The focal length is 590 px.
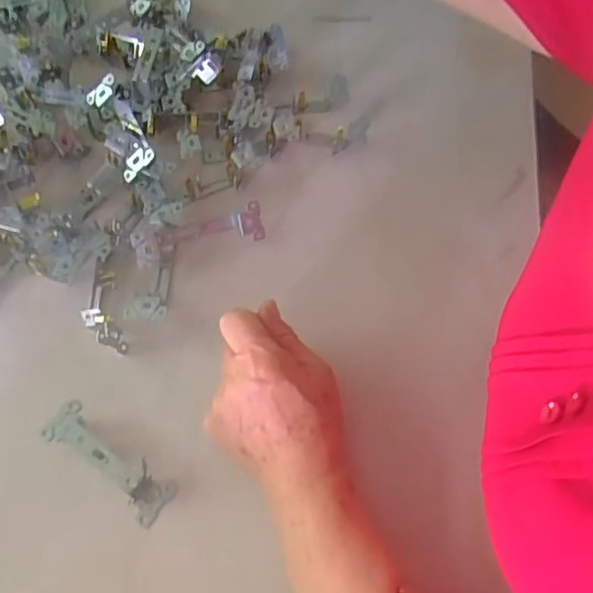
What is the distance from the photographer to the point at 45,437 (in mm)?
422

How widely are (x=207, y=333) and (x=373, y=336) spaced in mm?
132

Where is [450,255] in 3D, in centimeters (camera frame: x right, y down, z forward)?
(13.1, -3.5, 50.2)

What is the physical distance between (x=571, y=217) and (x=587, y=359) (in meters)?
0.076

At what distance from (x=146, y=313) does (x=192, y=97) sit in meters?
0.240

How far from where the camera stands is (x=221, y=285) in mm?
479

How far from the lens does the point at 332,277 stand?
19.25 inches

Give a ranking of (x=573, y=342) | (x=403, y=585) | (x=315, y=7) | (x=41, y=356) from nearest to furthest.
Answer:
1. (x=573, y=342)
2. (x=403, y=585)
3. (x=41, y=356)
4. (x=315, y=7)

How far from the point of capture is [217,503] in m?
0.403

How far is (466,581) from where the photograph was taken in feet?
1.207

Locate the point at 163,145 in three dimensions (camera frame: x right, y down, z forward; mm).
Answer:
(-125, -142, 555)

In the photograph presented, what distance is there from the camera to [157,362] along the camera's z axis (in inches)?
17.72

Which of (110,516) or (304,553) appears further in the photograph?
(110,516)

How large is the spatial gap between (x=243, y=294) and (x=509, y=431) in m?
0.236

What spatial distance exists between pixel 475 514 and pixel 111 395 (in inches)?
10.76

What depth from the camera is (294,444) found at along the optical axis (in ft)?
1.200

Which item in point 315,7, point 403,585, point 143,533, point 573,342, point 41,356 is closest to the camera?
point 573,342

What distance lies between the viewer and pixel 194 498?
1.328 feet

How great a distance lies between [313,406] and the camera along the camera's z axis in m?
0.372

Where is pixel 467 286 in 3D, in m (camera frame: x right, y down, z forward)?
(0.142, -0.009, 0.491)

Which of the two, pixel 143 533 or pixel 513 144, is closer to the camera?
pixel 143 533

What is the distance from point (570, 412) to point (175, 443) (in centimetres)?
26.2

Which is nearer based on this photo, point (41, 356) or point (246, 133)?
point (41, 356)
